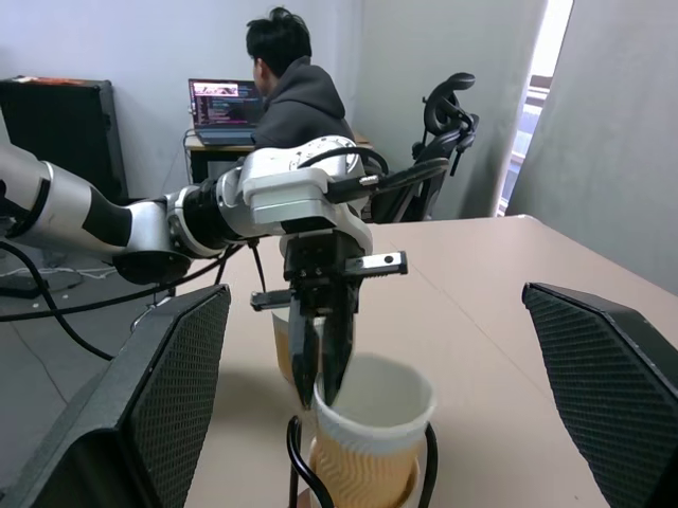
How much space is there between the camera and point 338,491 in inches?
10.25

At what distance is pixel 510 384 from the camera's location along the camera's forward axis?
464mm

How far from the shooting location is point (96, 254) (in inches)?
13.65

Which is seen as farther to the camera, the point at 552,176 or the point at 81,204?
the point at 552,176

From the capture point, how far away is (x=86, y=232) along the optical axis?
329 mm

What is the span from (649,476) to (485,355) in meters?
0.47

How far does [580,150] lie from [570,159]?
0.03 m

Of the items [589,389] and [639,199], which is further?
[639,199]

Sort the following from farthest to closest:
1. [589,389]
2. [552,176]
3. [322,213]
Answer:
[552,176], [322,213], [589,389]

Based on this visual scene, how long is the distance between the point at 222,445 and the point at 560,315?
1.141 ft

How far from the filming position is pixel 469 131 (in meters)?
1.10

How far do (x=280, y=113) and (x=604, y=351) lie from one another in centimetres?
120.6

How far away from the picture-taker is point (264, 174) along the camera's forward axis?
0.945 feet

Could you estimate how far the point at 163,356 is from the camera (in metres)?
0.07

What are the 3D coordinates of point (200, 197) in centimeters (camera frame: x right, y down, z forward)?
(-11.4, -4.9, 35.8)

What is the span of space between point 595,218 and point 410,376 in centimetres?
93.6

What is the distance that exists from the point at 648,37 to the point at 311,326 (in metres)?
1.03

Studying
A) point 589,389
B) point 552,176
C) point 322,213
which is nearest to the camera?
point 589,389

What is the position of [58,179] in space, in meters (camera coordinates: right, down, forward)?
(-0.208, -0.057, 0.313)

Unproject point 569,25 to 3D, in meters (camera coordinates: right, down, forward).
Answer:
(0.588, -0.569, 1.027)

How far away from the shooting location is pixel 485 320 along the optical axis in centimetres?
57.2

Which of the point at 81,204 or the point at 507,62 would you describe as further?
the point at 507,62

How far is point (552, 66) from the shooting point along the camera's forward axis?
1.07 meters
